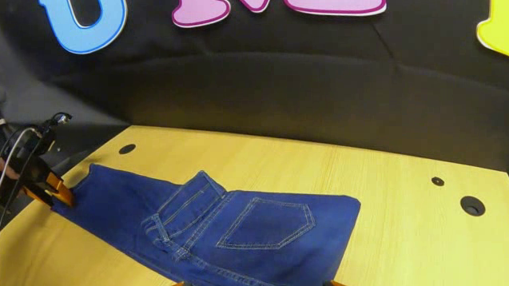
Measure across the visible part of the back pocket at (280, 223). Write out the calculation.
Real size ≈ 12.4 cm
Opposite edges: (232, 223), (315, 223)
Size in pixels = 315 - 232 = 83 px
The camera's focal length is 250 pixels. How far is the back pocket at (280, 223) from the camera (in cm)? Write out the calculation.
Distance from the camera = focal length × real size / size in pixels = 250 × 12.4 / 83 = 37.3 cm
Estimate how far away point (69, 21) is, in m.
0.46
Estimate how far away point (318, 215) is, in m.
0.36
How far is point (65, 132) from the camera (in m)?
0.91
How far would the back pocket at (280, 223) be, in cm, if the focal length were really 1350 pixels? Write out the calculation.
Distance from the camera = focal length × real size / size in pixels = 1350 × 12.4 / 83 = 201.7 cm
